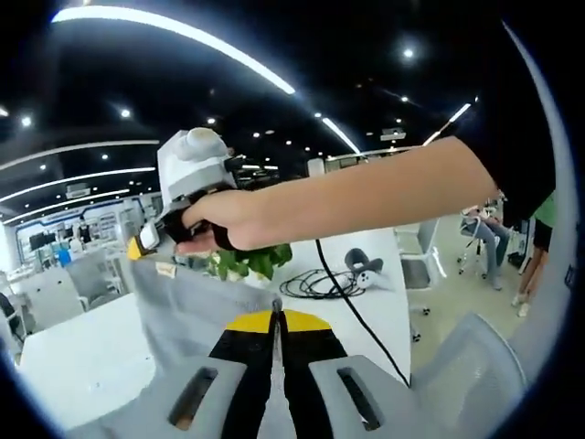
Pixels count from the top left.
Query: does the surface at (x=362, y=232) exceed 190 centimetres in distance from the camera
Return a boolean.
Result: false
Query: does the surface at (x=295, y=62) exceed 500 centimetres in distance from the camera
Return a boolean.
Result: false
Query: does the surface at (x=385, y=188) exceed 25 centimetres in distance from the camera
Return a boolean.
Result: false
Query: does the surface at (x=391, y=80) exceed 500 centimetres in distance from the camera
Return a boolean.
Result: false
